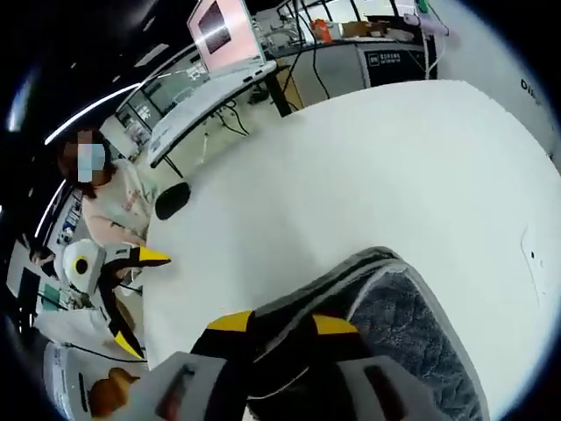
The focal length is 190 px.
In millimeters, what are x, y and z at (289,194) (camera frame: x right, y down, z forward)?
(11, -42, 248)

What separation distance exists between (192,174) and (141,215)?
1.381 feet

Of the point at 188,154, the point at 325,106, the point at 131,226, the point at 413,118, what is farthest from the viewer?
the point at 188,154

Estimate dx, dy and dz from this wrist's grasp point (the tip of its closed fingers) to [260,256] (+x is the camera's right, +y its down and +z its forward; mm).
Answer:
(-36, -18, 89)

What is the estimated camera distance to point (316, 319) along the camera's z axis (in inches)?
3.74

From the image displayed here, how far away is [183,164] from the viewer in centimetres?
229.9

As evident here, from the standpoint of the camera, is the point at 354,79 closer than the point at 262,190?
No

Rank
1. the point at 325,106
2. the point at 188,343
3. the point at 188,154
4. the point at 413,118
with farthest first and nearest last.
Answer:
the point at 188,154
the point at 325,106
the point at 413,118
the point at 188,343

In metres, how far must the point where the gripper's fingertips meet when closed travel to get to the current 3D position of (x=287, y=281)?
0.06

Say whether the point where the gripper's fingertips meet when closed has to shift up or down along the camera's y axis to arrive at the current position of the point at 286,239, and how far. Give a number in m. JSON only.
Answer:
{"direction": "up", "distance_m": 0.040}

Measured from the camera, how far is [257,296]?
19.3 centimetres

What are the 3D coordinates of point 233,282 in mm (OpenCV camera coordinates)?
(-59, 70, 212)

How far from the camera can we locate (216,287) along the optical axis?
0.22 m

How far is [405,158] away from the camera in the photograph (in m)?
0.20

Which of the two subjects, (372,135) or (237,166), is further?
(237,166)

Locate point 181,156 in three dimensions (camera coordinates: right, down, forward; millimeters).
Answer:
(-1599, -1106, 2494)

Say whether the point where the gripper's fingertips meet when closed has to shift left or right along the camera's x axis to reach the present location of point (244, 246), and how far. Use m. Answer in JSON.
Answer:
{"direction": "left", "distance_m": 0.058}

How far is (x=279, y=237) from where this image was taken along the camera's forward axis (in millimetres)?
221

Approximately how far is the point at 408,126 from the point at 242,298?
1.209ft

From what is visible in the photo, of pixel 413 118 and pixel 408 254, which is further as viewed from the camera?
pixel 413 118

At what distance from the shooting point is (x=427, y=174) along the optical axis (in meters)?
0.18

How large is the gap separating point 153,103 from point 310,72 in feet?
18.80

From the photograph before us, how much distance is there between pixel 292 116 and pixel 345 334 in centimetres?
41.6

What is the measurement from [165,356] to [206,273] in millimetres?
164

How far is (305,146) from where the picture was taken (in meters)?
0.29

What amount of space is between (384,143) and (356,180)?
0.09 meters

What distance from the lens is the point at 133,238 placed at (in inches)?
21.14
